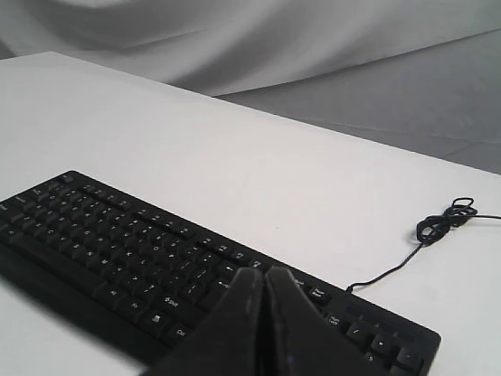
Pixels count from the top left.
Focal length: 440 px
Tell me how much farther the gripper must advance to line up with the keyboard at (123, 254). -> ~25.3 cm
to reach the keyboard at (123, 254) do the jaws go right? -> Nope
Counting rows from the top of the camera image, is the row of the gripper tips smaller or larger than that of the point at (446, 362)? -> Smaller
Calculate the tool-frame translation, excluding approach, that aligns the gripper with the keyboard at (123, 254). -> Left by 11.7 cm; down by 11.1 cm
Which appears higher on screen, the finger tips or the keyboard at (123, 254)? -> The keyboard at (123, 254)
